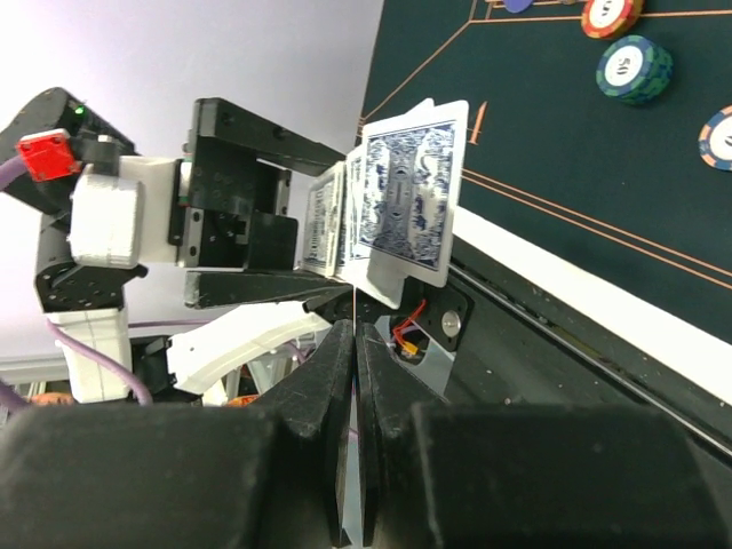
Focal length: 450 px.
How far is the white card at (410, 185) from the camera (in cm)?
18.2
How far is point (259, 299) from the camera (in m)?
0.27
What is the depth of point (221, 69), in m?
0.63
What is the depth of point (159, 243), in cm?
25.4
